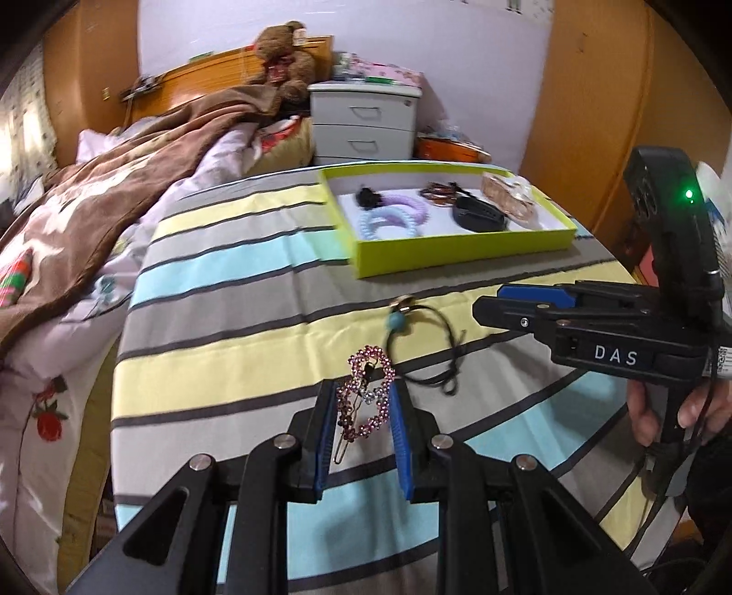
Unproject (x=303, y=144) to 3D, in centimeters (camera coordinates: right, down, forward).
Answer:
(-21.7, -63.3, 89.1)

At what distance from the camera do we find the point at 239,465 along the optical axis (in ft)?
0.232

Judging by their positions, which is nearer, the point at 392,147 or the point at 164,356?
the point at 164,356

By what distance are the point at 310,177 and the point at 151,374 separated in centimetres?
29.2

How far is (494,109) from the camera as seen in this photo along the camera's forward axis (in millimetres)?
1024

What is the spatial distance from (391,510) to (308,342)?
111 mm

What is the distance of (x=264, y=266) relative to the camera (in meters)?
0.217

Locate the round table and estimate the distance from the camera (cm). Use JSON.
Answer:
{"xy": [220, 293], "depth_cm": 19.6}

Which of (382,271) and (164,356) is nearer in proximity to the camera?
(164,356)

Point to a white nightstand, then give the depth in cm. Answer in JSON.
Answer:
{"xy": [364, 124], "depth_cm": 85.8}

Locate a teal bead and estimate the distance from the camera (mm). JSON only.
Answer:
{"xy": [396, 321], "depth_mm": 178}

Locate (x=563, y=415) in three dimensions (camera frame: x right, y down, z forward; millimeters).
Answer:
(136, 68, 146)

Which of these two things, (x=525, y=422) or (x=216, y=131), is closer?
(x=525, y=422)

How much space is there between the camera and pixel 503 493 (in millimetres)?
62

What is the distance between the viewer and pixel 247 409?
14.3 cm

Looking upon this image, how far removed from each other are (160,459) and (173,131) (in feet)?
3.624

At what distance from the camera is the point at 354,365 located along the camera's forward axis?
0.137 meters

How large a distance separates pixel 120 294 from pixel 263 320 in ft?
1.048

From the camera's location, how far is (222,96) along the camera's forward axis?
733 millimetres

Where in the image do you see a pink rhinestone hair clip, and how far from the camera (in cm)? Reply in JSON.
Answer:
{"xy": [366, 398], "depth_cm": 13.1}

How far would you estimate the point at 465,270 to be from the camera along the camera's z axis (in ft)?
0.749
